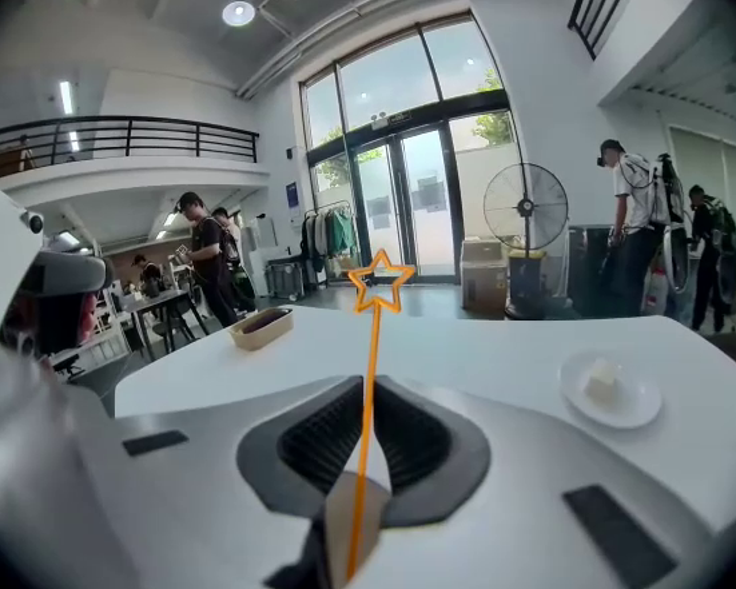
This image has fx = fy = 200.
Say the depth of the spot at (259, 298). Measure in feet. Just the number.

13.5

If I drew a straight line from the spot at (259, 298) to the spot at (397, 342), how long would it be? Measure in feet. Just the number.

14.4

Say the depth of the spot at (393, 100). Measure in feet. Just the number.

7.9

